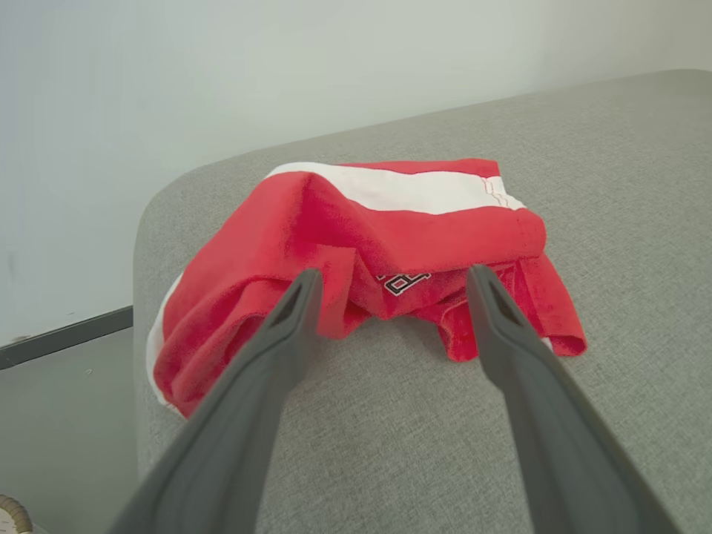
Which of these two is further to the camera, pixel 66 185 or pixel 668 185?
pixel 66 185

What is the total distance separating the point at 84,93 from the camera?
1.389 ft

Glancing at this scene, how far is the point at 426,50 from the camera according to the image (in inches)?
20.17

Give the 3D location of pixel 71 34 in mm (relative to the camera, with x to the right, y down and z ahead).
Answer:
(-297, -243, 381)

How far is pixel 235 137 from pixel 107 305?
384mm

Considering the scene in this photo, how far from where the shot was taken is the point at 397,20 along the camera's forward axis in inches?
18.60

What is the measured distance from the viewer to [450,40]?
1.683ft

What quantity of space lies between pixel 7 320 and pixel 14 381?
0.11 meters

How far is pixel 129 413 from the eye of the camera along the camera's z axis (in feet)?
1.68

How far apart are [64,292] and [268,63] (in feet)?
1.60

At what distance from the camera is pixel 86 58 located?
40.0 centimetres

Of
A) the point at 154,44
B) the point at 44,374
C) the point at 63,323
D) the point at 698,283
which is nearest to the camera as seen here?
the point at 698,283

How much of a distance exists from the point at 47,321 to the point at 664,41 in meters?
1.21

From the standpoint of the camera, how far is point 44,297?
596mm

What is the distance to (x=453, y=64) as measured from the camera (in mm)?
542

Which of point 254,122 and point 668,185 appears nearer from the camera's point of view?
point 668,185

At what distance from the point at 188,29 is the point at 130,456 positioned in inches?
20.58

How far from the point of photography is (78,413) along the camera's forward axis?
0.51 m

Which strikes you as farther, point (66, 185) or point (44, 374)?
point (44, 374)

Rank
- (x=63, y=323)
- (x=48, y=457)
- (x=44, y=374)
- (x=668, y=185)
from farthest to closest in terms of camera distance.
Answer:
1. (x=63, y=323)
2. (x=44, y=374)
3. (x=48, y=457)
4. (x=668, y=185)

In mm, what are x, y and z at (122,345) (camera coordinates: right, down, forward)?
(-361, 122, 581)

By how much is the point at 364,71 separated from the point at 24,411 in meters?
0.67

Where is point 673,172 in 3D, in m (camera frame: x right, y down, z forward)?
(0.273, -0.082, 0.295)
